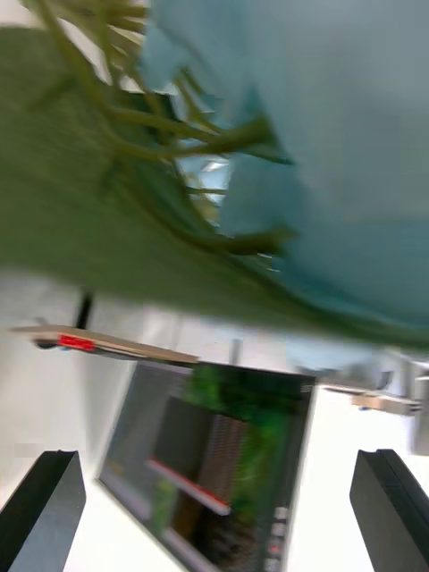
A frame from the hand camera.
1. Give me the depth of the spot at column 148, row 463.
Maybe 131 centimeters.
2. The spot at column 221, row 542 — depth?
Close to 93 centimeters.
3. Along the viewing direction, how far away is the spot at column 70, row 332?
Its depth is about 82 centimeters.
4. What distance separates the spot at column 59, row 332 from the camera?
I'd say 85 centimeters.
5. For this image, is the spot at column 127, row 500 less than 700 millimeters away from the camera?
Nope.
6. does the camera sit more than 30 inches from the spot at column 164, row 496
Yep.
